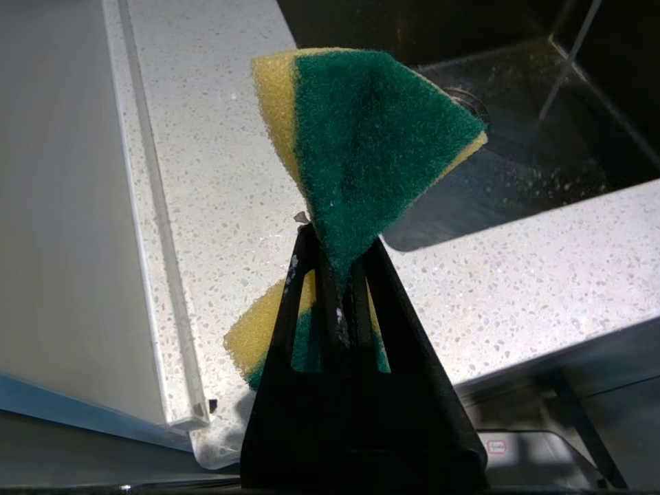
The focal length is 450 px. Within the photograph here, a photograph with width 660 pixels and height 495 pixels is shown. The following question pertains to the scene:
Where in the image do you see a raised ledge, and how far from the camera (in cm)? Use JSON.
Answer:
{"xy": [159, 227], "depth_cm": 33.7}

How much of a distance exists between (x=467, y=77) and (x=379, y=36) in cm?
16.7

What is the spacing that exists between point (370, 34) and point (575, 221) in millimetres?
419

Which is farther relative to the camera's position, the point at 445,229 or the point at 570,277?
the point at 445,229

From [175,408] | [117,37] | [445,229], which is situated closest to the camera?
[175,408]

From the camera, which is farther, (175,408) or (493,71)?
(493,71)

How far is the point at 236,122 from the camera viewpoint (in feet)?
1.32

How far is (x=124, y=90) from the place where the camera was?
0.40 meters

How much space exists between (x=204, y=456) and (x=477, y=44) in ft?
2.34

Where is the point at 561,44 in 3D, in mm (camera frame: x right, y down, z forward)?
(361, -319, 731)

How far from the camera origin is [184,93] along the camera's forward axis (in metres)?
0.41

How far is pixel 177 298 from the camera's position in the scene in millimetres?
310

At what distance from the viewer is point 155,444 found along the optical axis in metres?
0.24

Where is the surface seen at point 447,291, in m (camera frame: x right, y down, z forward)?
(0.084, 0.032, 0.327)

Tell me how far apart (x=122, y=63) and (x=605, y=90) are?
0.67 m

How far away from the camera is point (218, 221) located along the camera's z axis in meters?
0.35

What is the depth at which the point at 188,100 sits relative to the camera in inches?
16.11

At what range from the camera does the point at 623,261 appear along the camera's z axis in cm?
34.9
